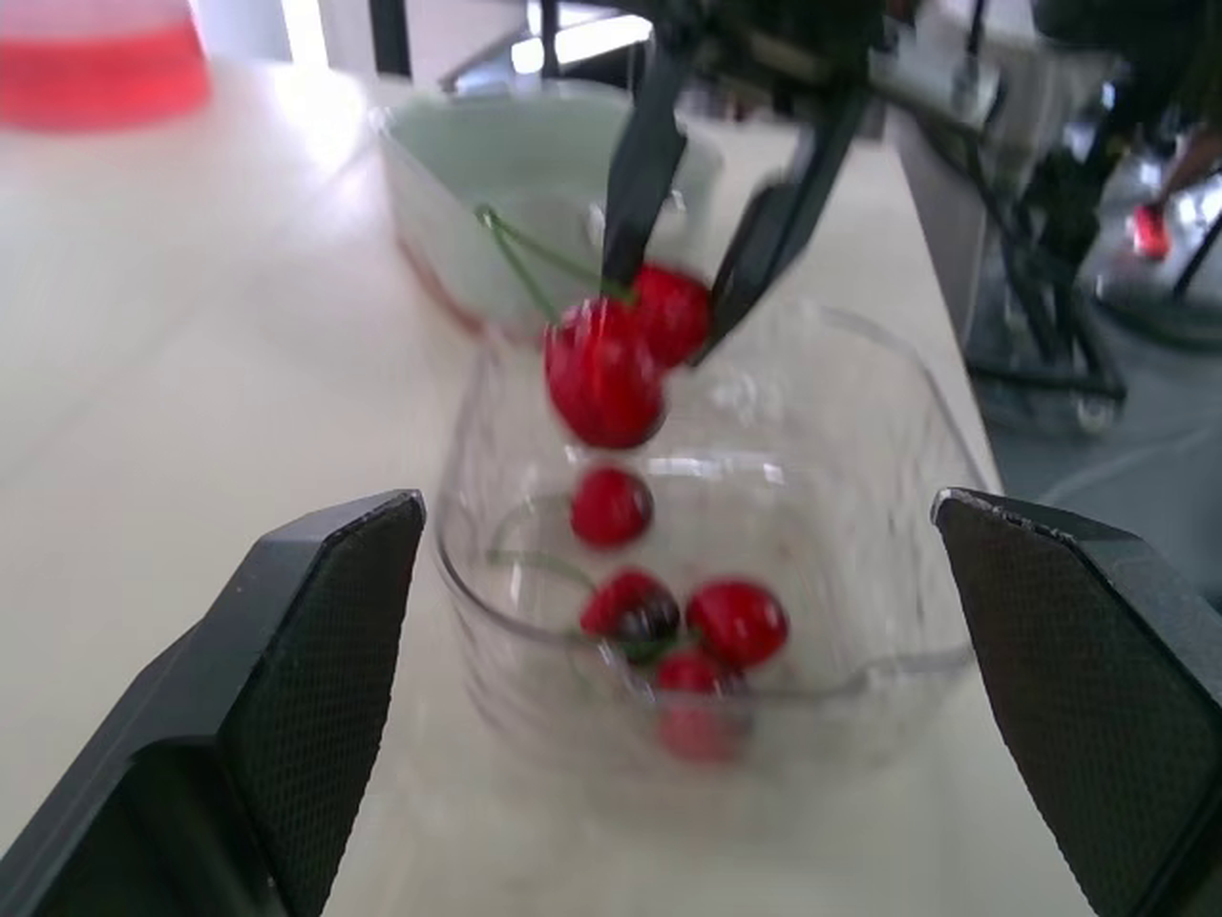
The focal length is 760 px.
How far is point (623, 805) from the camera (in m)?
0.207
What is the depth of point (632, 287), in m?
0.197
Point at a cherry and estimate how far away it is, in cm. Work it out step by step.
Pixel: (739, 619)
Opposite edges: (703, 585), (772, 654)
Apparent size = √((772 - 703)² + (654 - 585)²) = 98 px
Physical size ≈ 2.9 cm
Distance from the camera = focal length × physical size / apparent size = 760 × 2.9 / 98 = 22.5 cm
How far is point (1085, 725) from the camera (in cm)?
7.1
